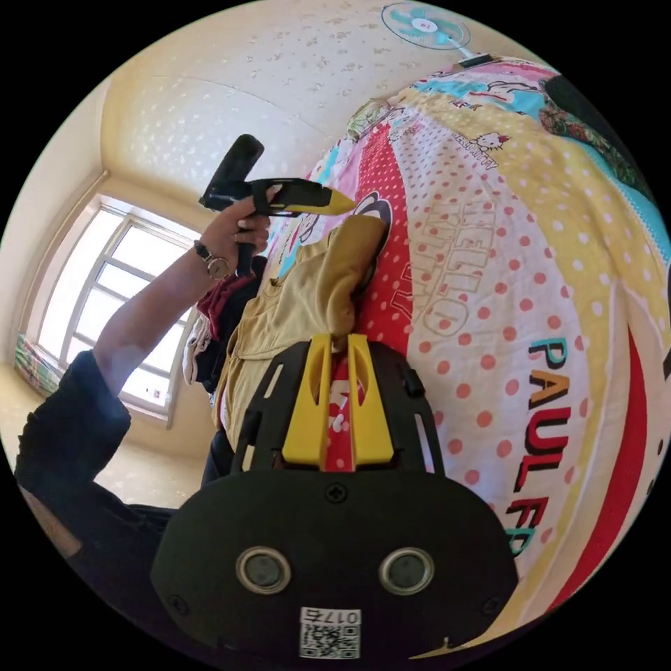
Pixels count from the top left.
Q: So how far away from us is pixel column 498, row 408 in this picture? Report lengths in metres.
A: around 0.068 metres
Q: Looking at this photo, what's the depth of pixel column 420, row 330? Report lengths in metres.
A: around 0.118 metres
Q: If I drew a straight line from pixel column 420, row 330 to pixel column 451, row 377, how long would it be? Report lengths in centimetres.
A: around 3.7 centimetres
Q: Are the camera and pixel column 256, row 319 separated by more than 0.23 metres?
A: yes
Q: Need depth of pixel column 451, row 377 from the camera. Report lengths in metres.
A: around 0.093 metres
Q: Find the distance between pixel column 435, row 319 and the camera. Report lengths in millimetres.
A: around 112 millimetres
